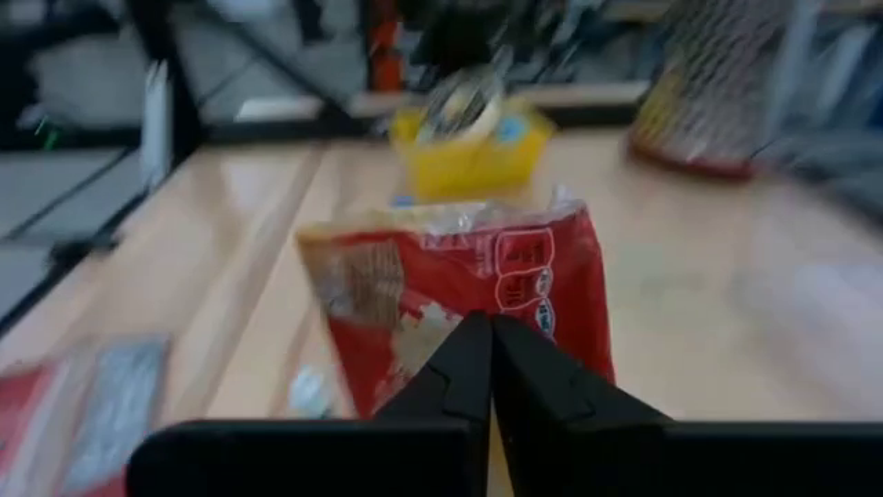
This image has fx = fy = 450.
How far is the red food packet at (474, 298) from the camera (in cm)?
12.1
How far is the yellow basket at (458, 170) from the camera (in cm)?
47.2
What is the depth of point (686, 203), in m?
0.45
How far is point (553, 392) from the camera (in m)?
0.07
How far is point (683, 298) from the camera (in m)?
0.34
